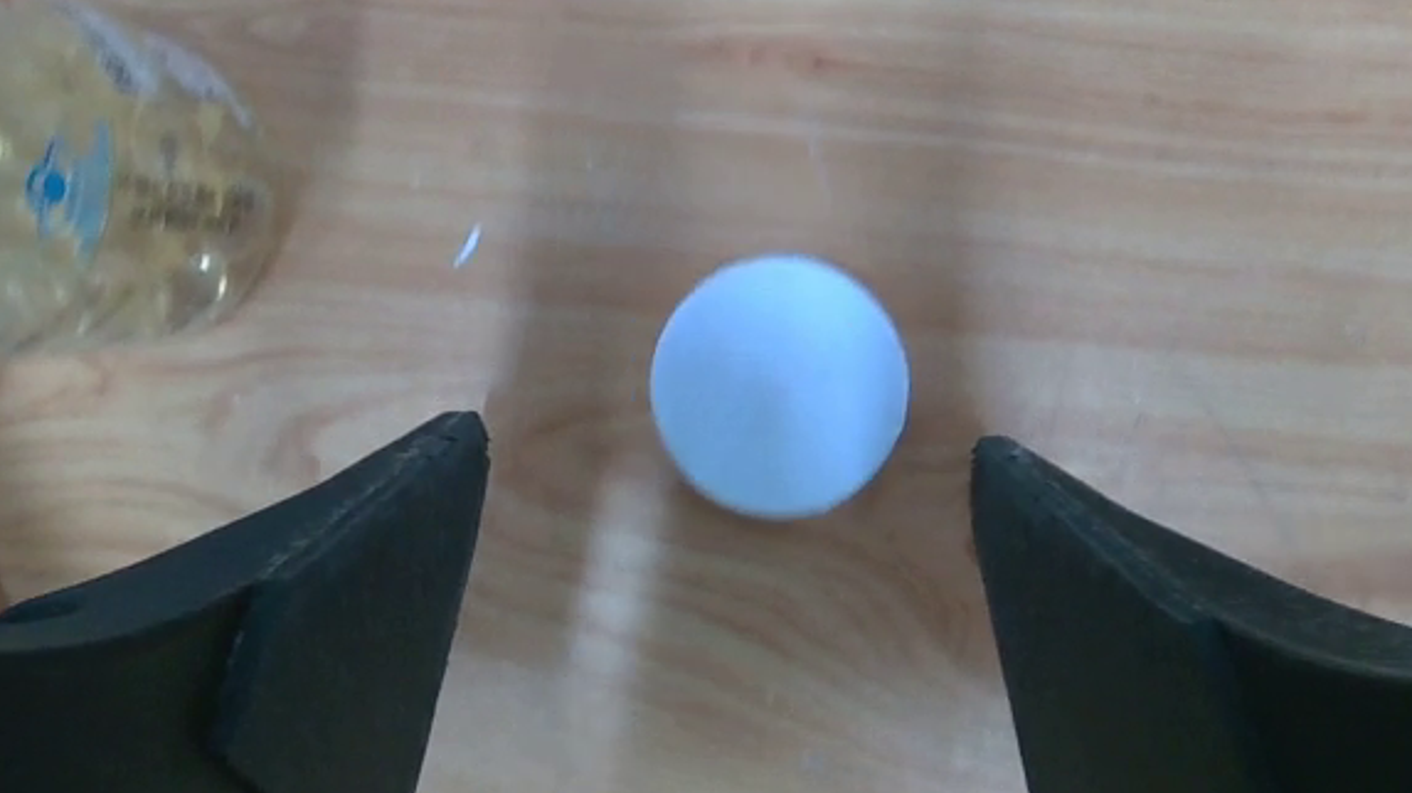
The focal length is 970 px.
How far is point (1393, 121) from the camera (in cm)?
14.9
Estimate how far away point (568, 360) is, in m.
0.158
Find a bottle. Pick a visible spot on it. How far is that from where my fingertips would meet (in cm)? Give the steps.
Where the fingertips would meet: pixel (725, 451), depth ≈ 14.9 cm
Bottle: pixel (99, 168), depth ≈ 12.0 cm
Ahead = object depth - fingertip depth = 12.0 - 14.9 = -2.9 cm
Right of the fingertips ≈ -7.9 cm
Down from the fingertips ≈ -3.9 cm
Straight-line distance = √(ahead² + right² + down²) = √((-2.9)² + (-7.9)² + (-3.9)²) = 9.3 cm
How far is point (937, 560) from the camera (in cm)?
15.6
